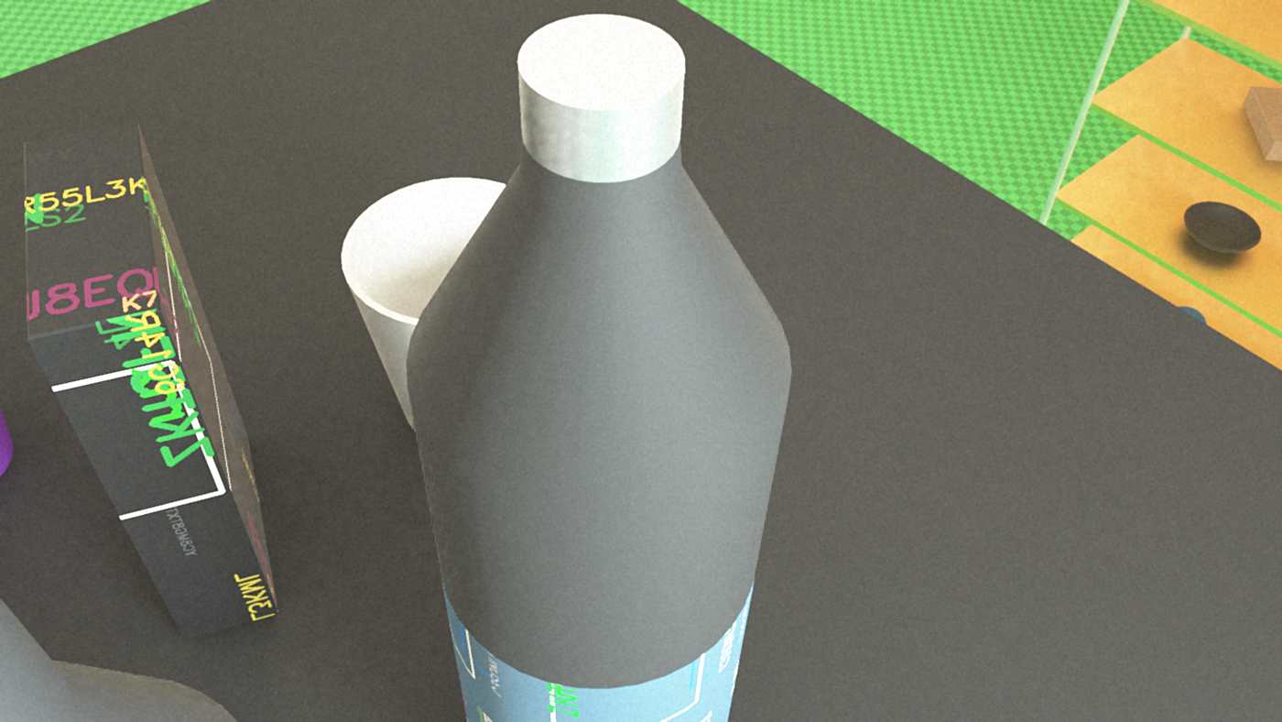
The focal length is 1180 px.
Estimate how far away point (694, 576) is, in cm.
27.1
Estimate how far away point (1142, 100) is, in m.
1.357
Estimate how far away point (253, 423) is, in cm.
54.9
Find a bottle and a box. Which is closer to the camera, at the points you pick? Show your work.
Bottle: pixel (598, 406), depth ≈ 23.3 cm
Box: pixel (143, 374), depth ≈ 36.6 cm
Comparison: 23.3 < 36.6
Closer to the camera: bottle
